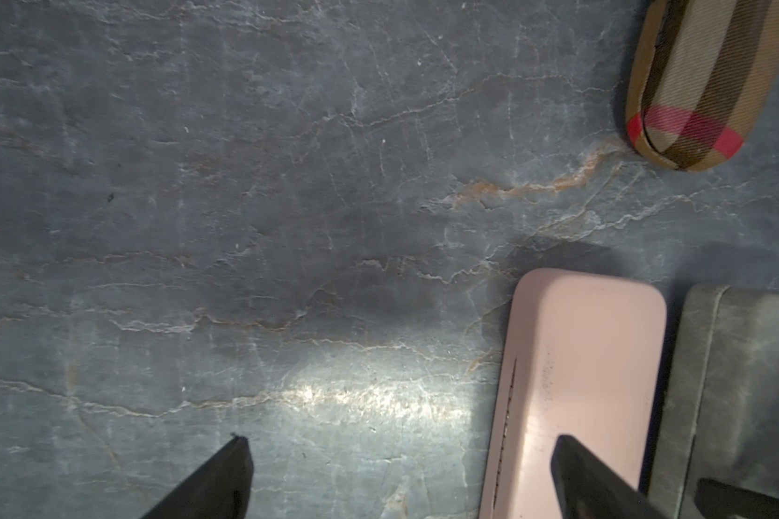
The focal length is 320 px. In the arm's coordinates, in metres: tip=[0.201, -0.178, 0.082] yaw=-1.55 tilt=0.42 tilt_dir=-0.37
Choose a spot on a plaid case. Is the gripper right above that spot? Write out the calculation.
Plaid case: pixel (710, 83)
Where the gripper would land: (371, 368)
Gap right in the picture ≈ 0.147 m
Gap up in the picture ≈ 0.125 m
Picture right, in the arm's axes = (cos(yaw), sin(yaw)) = (cos(-1.55), sin(-1.55)) = (0.021, -1.000)
Picture up, in the arm's axes = (-sin(yaw), cos(yaw)) = (1.000, 0.021)
Move = gap right × picture right + gap up × picture up = 0.147 × (0.021, -1.000) + 0.125 × (1.000, 0.021) = (0.128, -0.144) m
Target = tip + move = (0.201, -0.178) + (0.128, -0.144) = (0.329, -0.322) m
Length of the move = √(0.128² + (-0.144)²) = 0.193 m
Lined up (within 0.02 m)? 0.193 ≥ 0.02, so no
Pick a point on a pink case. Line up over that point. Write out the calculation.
Pink case: pixel (573, 363)
Where the gripper would land: (371, 368)
Gap right in the picture ≈ 0.089 m
Gap up in the picture ≈ 0.008 m
Picture right, in the arm's axes = (cos(yaw), sin(yaw)) = (cos(-1.55), sin(-1.55)) = (0.021, -1.000)
Picture up, in the arm's axes = (-sin(yaw), cos(yaw)) = (1.000, 0.021)
Move = gap right × picture right + gap up × picture up = 0.089 × (0.021, -1.000) + 0.008 × (1.000, 0.021) = (0.010, -0.089) m
Target = tip + move = (0.201, -0.178) + (0.010, -0.089) = (0.211, -0.267) m
Length of the move = √(0.010² + (-0.089)²) = 0.090 m
Lined up already (within 0.02 m)? 0.090 ≥ 0.02, so no
